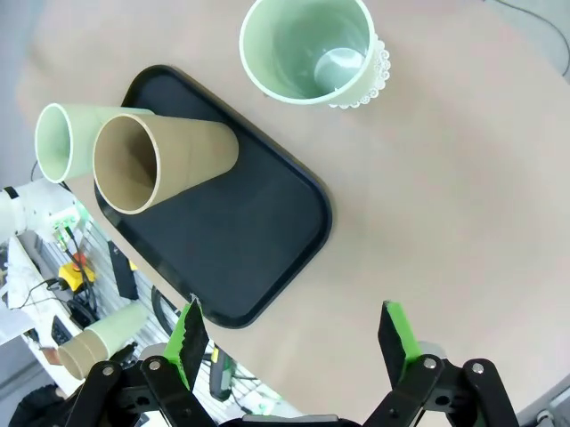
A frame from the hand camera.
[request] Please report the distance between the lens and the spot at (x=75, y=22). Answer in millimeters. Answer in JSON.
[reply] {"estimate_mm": 410}
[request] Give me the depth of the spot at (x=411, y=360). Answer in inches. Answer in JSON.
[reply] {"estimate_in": 4}
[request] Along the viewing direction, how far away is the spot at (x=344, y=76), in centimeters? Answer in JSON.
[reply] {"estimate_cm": 31}
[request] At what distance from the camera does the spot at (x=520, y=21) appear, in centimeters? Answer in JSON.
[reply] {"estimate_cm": 23}
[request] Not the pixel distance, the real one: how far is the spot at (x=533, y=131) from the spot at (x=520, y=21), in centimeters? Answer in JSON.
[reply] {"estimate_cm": 12}
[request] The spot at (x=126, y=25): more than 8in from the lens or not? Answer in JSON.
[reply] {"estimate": true}
